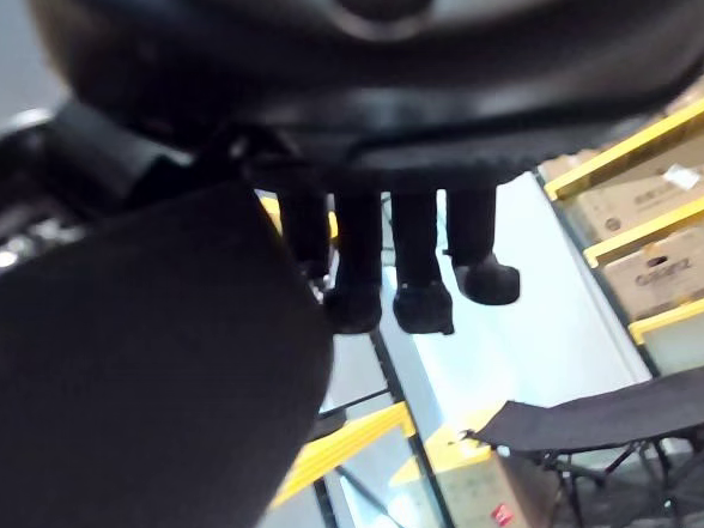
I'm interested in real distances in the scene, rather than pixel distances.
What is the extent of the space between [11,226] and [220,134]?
0.130 ft

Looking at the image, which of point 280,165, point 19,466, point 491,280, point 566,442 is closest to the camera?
point 19,466

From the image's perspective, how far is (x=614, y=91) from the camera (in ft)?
0.173

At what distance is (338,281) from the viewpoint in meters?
0.119

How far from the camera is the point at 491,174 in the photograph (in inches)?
2.80

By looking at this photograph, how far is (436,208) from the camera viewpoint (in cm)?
11.4

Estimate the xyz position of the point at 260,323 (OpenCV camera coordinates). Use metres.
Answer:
(-0.015, 0.010, 0.061)

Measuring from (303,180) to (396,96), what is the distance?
2.6 cm

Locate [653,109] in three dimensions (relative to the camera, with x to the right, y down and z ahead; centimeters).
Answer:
(4.7, -2.4, 5.6)

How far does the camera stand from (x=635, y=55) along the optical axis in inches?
1.91

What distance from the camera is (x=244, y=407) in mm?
59

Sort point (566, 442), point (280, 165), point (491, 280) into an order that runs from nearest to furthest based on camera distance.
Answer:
point (280, 165), point (491, 280), point (566, 442)

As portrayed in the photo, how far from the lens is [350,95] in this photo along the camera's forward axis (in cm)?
5.2

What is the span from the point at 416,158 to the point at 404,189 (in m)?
0.013

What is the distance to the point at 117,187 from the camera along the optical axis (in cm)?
6.0

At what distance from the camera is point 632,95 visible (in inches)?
2.11

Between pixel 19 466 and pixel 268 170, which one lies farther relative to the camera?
pixel 268 170

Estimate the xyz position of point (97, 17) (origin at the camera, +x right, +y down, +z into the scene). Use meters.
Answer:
(-0.032, -0.031, 0.045)

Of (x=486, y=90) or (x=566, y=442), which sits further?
(x=566, y=442)

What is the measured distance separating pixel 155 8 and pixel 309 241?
75 millimetres

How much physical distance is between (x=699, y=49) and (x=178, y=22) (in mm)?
69

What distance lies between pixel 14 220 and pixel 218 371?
43 millimetres

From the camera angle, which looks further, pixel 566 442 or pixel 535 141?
pixel 566 442
